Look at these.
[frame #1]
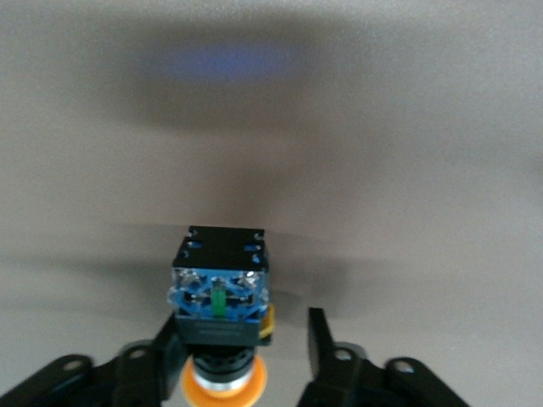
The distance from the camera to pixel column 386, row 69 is 11 cm.
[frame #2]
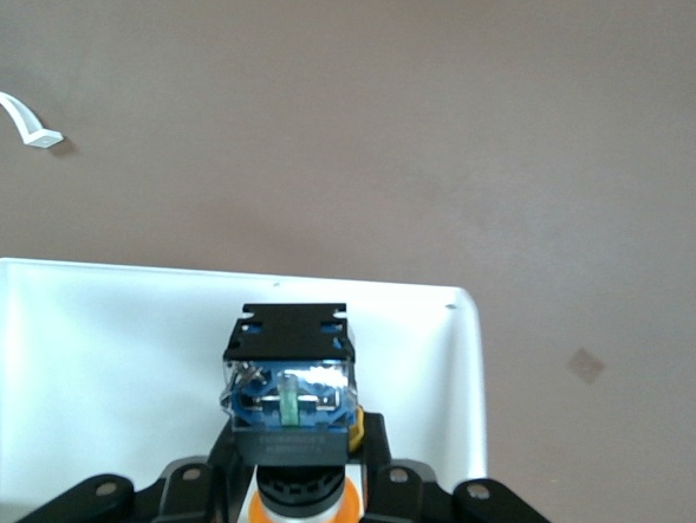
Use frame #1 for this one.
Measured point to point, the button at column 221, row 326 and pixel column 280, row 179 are 6 cm apart.
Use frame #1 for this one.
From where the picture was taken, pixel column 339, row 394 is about 9 cm away.
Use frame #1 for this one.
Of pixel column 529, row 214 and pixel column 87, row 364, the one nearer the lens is pixel column 87, row 364.
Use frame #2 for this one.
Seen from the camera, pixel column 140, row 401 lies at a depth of 27 cm.
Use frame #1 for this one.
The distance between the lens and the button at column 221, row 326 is 12 cm.
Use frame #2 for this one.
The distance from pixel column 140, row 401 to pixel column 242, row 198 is 24 cm.
